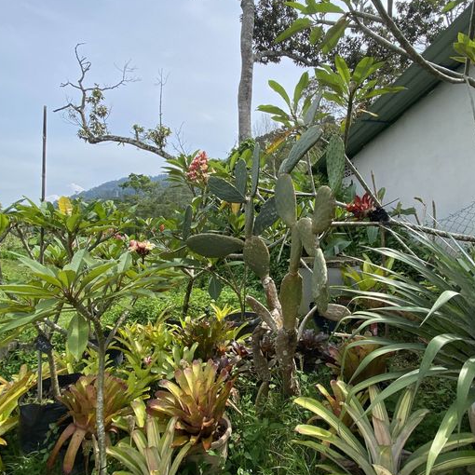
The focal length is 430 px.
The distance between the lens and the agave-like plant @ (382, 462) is 6 ft.
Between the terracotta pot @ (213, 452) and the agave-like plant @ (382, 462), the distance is 3 ft.
